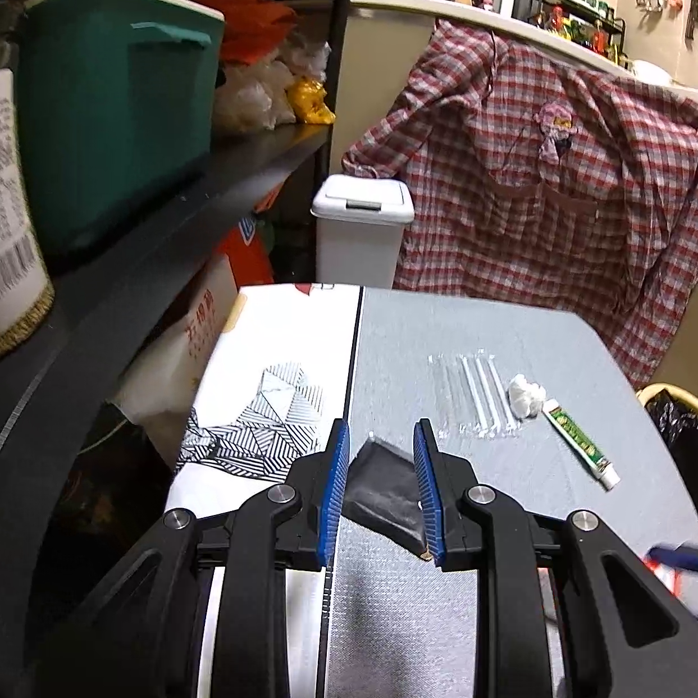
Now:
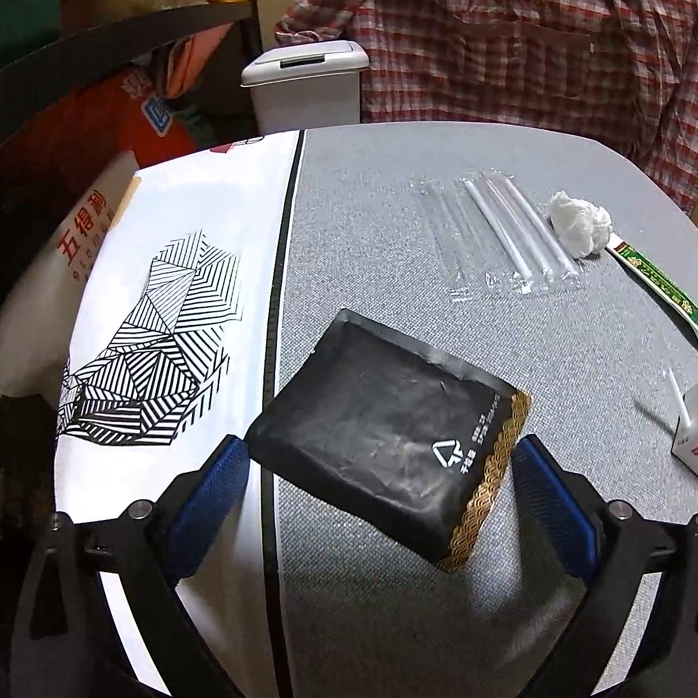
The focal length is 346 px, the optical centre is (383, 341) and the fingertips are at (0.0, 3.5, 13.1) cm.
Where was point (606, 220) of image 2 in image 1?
[542, 396]
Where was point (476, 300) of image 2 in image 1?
[451, 438]
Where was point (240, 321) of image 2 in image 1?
[325, 427]
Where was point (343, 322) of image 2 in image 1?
[372, 441]
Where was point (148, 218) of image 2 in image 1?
[255, 334]
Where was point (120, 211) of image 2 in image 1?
[232, 320]
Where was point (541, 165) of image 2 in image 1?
[517, 347]
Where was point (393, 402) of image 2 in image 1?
[397, 481]
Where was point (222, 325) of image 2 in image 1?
[315, 426]
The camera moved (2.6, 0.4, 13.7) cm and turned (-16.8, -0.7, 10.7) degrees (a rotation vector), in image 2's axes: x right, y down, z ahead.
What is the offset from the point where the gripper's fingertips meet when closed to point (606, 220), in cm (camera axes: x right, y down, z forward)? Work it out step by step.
In image 1: (542, 396)
Lens distortion: too large to triangulate
Estimated depth ≈ 15.4 cm
Right of the camera ≈ 12.4 cm
Down from the camera ≈ -6.7 cm
From the fingertips = (right, down, depth) - fingertips = (12.4, -6.7, 15.4) - (0.0, 3.5, 13.1) = (12.4, -10.2, 2.3) cm
Would the fingertips close on that exact spot? no
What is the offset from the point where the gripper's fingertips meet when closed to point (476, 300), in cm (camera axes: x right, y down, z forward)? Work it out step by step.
In image 1: (451, 438)
Lens distortion: too large to triangulate
Estimated depth ≈ 15.1 cm
Right of the camera = (x - centre x) · depth / focal length = (476 - 383) · 15.1 / 346 = 4.1 cm
Down from the camera = (y - centre y) · depth / focal length = (300 - 341) · 15.1 / 346 = -1.8 cm
From the fingertips = (right, down, depth) - fingertips = (4.1, -1.8, 15.1) - (0.0, 3.5, 13.1) = (4.1, -5.3, 2.0) cm
Would the fingertips close on that exact spot? no
